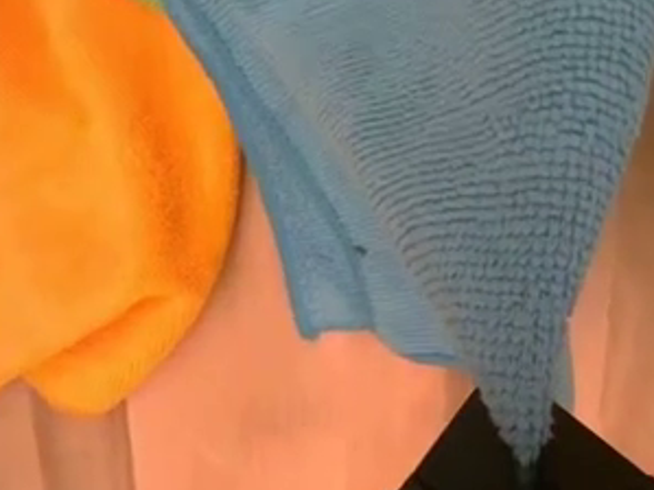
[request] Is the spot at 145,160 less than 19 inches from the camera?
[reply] Yes.
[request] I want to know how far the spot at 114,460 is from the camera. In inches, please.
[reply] Roughly 11.8 inches.
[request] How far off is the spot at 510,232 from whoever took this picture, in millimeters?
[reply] Roughly 95 millimeters.
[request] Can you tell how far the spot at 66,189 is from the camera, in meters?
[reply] Roughly 0.268 meters.
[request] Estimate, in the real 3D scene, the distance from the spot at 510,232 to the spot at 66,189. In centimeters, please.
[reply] Roughly 20.7 centimeters.
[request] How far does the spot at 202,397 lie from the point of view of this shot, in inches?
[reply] Roughly 11.0 inches.
